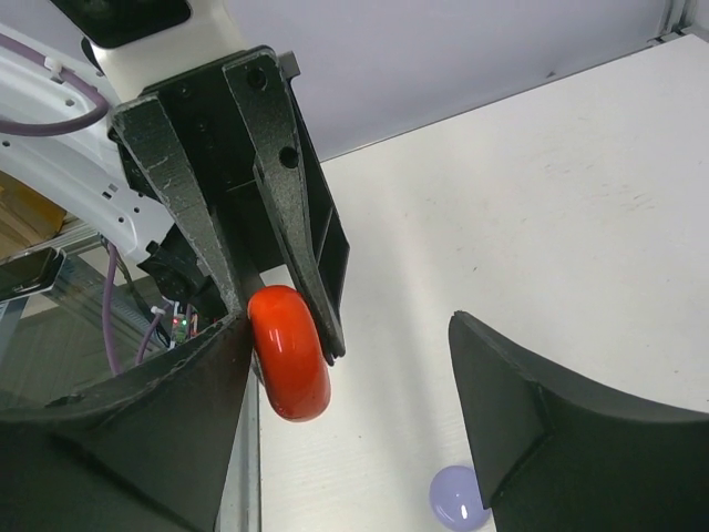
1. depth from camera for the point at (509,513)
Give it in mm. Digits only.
95
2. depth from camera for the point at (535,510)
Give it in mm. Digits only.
81
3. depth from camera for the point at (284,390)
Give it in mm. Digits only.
140
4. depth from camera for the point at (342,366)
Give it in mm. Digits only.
471
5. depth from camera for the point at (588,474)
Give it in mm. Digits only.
63
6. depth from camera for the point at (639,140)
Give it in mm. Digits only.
537
